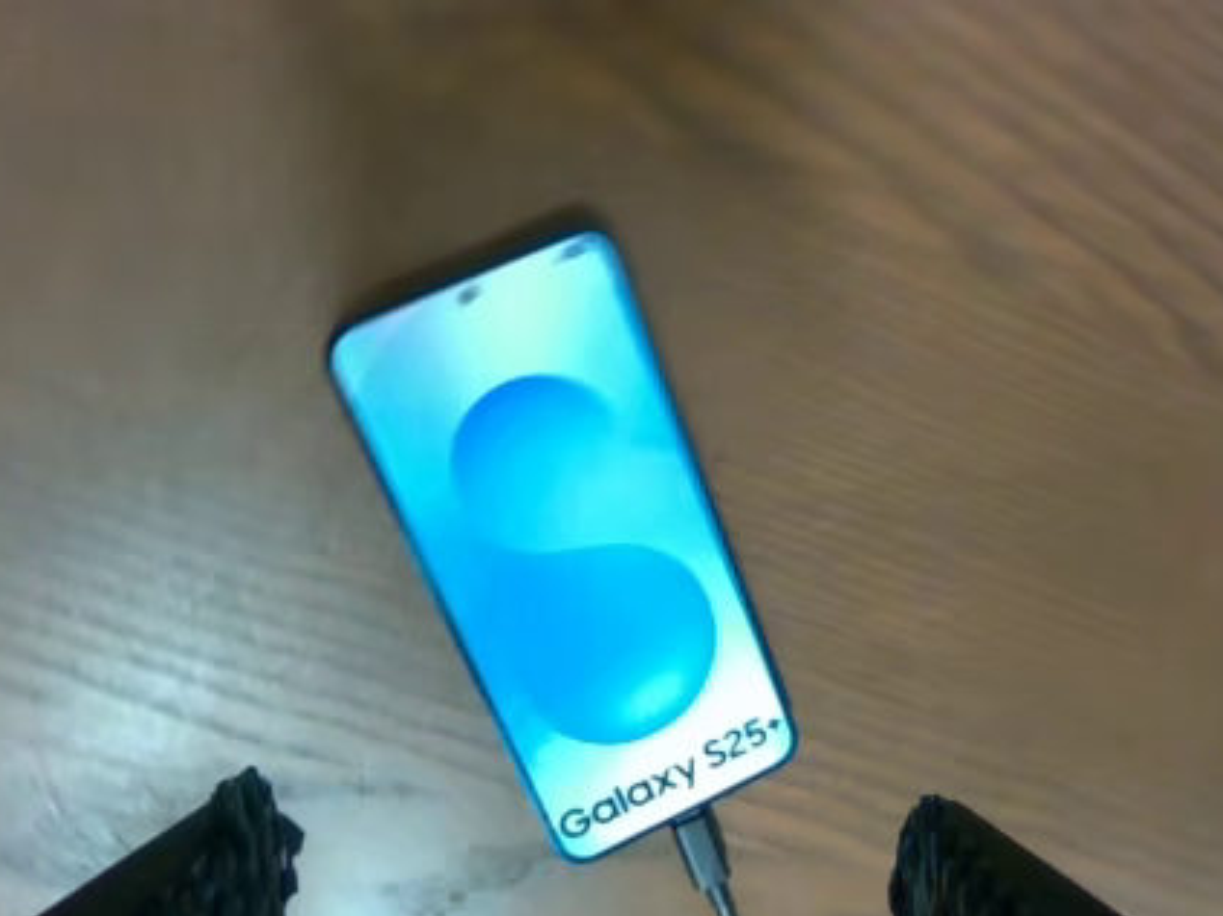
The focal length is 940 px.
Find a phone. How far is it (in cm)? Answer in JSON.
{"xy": [498, 365], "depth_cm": 22.7}
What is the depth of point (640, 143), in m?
0.235
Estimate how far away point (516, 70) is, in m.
0.224
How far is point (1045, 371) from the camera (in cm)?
27.5
